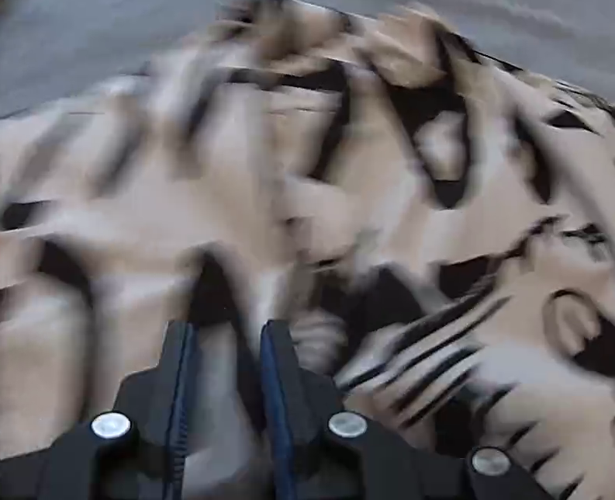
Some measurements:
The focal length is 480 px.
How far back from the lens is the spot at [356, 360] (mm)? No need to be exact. 139mm.
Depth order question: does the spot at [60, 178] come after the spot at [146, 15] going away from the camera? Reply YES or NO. NO
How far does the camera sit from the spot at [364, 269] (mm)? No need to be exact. Approximately 161mm.
